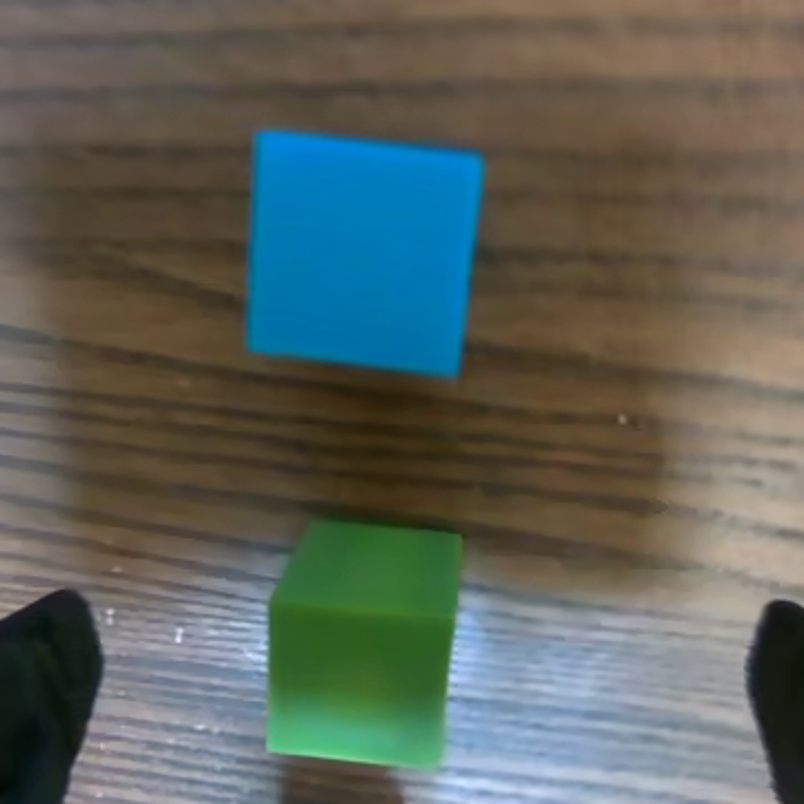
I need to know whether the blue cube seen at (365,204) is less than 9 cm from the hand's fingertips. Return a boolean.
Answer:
True
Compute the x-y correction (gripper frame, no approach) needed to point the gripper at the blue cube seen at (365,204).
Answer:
The gripper should go 0.007 m to the left and 0.054 m up.
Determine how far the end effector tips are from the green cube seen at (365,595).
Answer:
0.010 m from the fingertips.
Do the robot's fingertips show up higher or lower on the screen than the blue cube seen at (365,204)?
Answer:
The robot's fingertips are lower in the picture.
